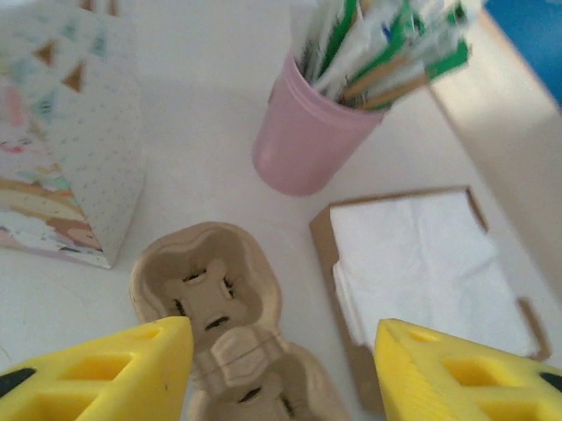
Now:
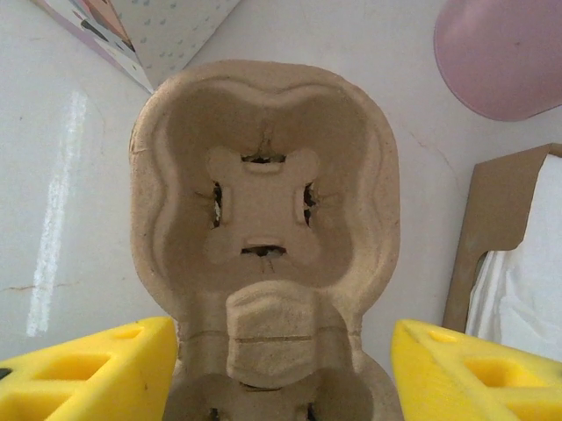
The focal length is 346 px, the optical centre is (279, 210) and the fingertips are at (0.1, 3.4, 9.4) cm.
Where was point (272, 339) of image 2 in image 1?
[241, 356]
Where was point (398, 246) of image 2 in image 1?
[278, 284]
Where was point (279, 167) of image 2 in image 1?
[205, 275]
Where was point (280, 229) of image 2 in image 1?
[220, 307]
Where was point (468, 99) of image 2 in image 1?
[288, 192]
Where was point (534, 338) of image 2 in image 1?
[372, 297]
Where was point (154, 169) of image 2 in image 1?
[149, 304]
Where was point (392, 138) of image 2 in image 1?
[252, 237]
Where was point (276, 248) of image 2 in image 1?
[223, 319]
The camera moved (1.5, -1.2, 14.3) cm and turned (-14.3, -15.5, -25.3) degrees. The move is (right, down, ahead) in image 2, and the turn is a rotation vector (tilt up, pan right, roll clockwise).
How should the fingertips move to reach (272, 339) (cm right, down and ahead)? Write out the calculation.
In image 1: (241, 356)
Lens distortion: small
Without the rotation = (241, 356) rotated by (14.3, 15.5, 25.3) degrees = (296, 255)
Shift in y = 255 - 339 = -84 px
Pixels from centre = 255 - 210 = 45 px
Depth = (focal length · move down - pixels from centre · move ahead) / shift = (346 · (-1.2) - 45 · 14.3) / (-84) = (-415.2 - 643.5) / (-84) = -1058.7 / (-84) = 12.6 cm
Right of the camera = (x - centre x) · depth / focal length = (272 - 279) · 12.6 / 346 = -0.3 cm
Down from the camera = (y - centre y) · depth / focal length = (339 - 210) · 12.6 / 346 = 4.7 cm
Offset = (right, down, depth) - fingertips = (-0.3, 4.7, 12.6) - (0.1, 3.4, 9.4) = (-0.4, 1.3, 3.2) cm
Between the fingers? no
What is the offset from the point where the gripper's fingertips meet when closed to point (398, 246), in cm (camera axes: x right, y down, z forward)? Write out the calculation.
In image 1: (278, 284)
Lens distortion: small
Without the rotation = (278, 284) rotated by (14.3, 15.5, 25.3) degrees = (357, 213)
Shift in x = 357 - 398 = -41 px
Pixels from centre = 357 - 279 = 78 px
Depth = (focal length · move right - pixels from centre · move ahead) / shift = (346 · 1.5 - 78 · 14.3) / (-41) = (519 - 1115.4) / (-41) = -596.4 / (-41) = 14.5 cm
Right of the camera = (x - centre x) · depth / focal length = (398 - 279) · 14.5 / 346 = 5.0 cm
Down from the camera = (y - centre y) · depth / focal length = (246 - 210) · 14.5 / 346 = 1.5 cm
Offset = (right, down, depth) - fingertips = (5.0, 1.5, 14.5) - (0.1, 3.4, 9.4) = (4.9, -1.9, 5.1) cm
Between the fingers? no
